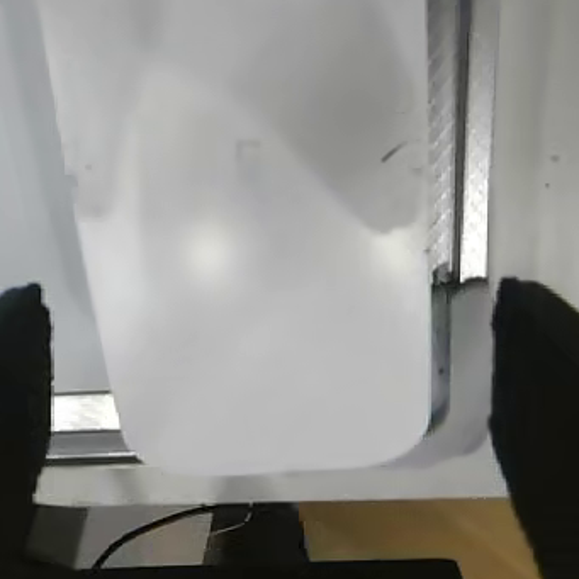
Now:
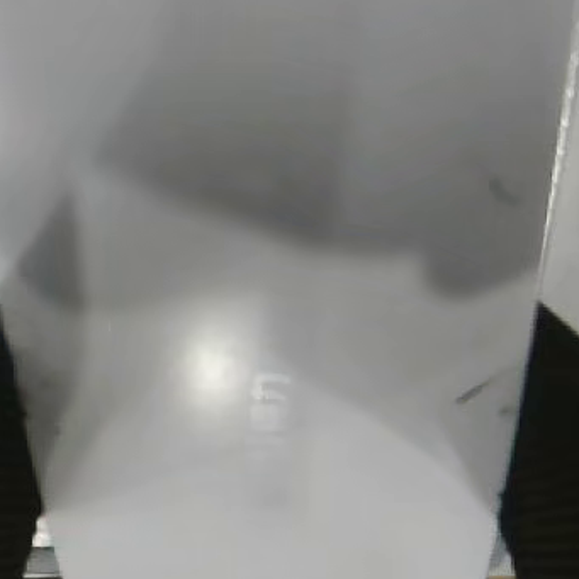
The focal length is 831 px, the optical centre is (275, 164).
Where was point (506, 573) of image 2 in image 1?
[485, 480]
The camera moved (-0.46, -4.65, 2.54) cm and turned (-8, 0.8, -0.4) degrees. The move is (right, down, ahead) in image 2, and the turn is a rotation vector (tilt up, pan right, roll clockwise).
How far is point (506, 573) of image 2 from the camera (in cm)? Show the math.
Match in image 1: (485, 480)
Lens distortion: small
Corrected for the turn = (485, 480) rotated by (8, -0.8, 0.4) degrees = (463, 354)
Shift in y = 354 - 573 = -219 px
Pixels from centre = 354 - 164 = 190 px
Depth = (focal length * move down - pixels from centre * move ahead) / shift = (831 * (-4.65) - 190 * 2.54) / (-219) = (-3864.15 - 482.6) / (-219) = -4346.75 / (-219) = 19.8 cm
